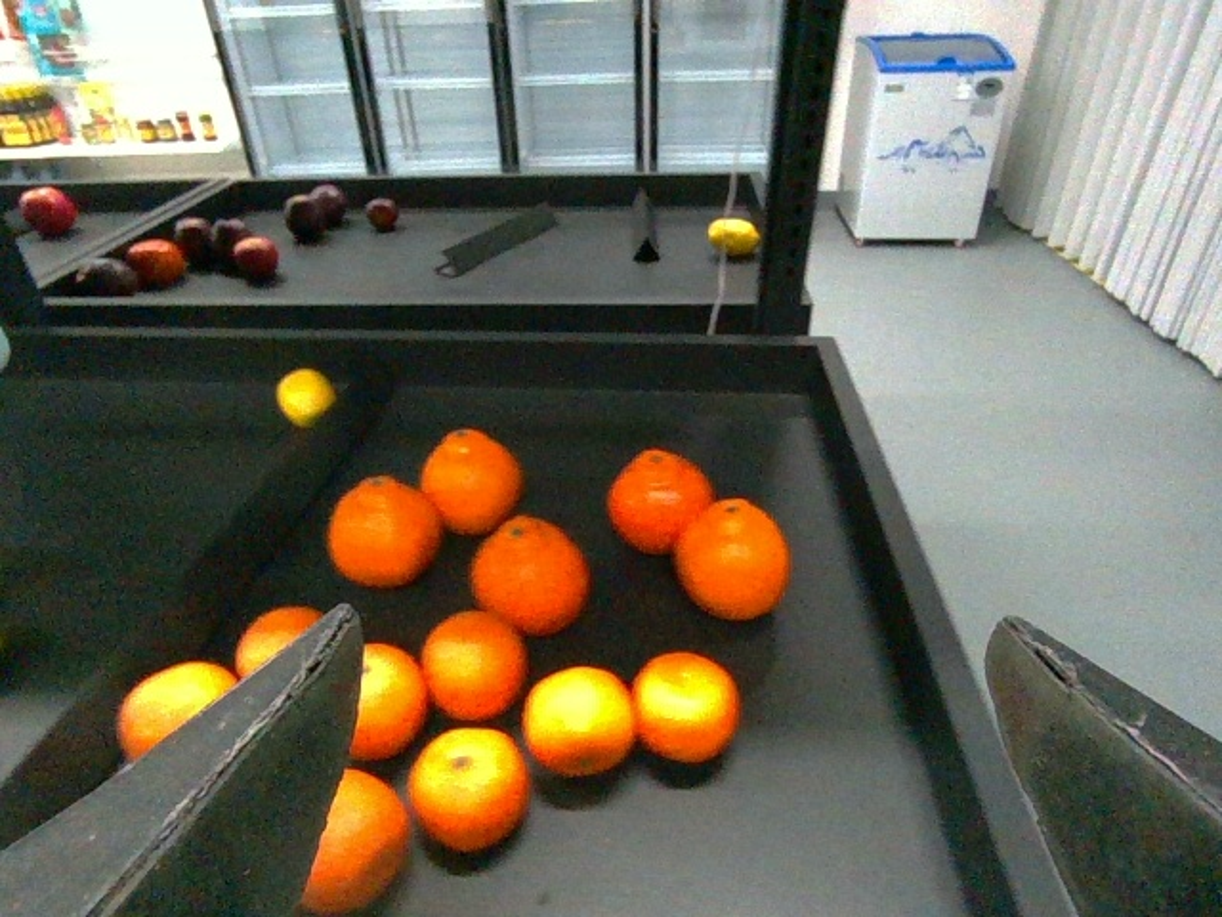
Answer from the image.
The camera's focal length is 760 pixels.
Would you mind estimating how wide the lemon at <302, 392> is, in centimetres? A rough figure will do. Reply in plain English. Answer: roughly 7 cm
